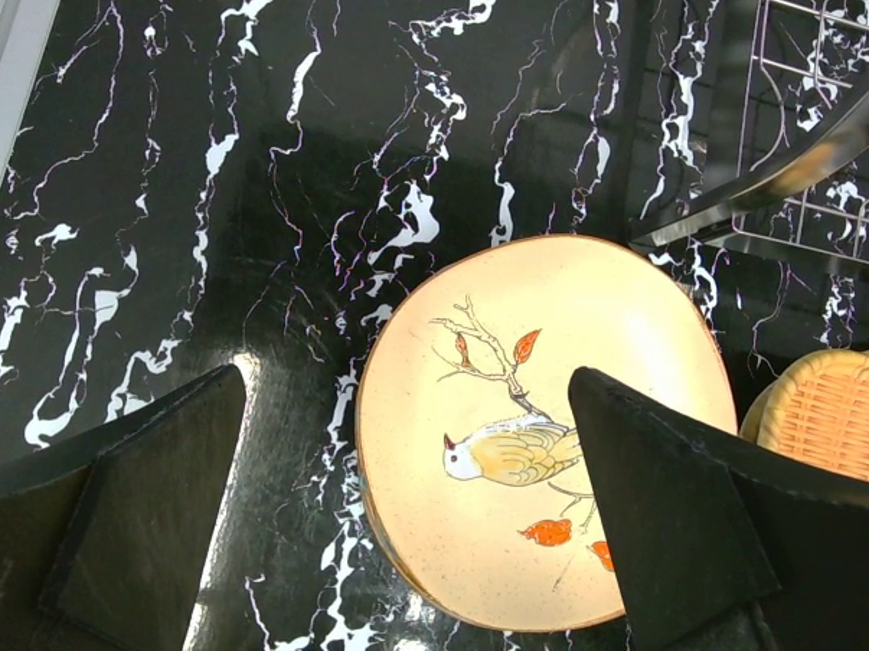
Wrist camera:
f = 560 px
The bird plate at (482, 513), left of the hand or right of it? right
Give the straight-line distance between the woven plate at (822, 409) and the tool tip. 31.2 cm
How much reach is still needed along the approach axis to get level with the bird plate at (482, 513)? 2.8 cm
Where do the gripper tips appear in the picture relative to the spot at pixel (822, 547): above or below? above
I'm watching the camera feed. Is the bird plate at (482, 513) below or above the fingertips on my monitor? below
